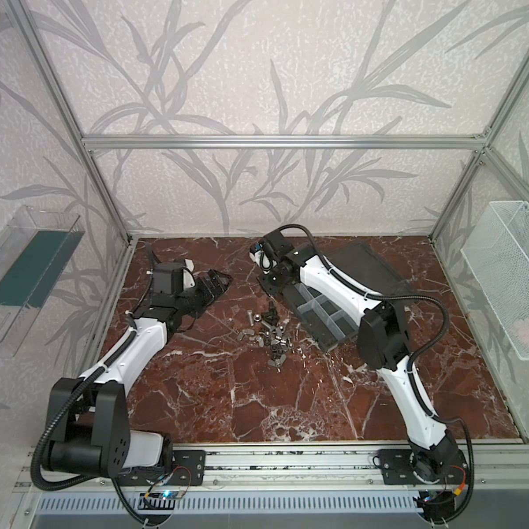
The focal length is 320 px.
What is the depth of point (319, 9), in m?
0.743
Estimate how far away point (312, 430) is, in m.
0.812
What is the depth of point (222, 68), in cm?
83.3
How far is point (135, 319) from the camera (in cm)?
61.7
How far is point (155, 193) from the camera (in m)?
1.135
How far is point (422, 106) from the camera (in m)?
0.915
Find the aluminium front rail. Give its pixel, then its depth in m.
(222, 469), 0.766 m
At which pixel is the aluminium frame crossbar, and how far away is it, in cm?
(107, 140), 96.2 cm
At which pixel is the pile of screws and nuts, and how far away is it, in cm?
(267, 332), 96.9 cm
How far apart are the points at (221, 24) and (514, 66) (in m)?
0.744
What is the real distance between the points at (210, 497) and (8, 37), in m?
1.112
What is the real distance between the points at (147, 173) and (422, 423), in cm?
102.7
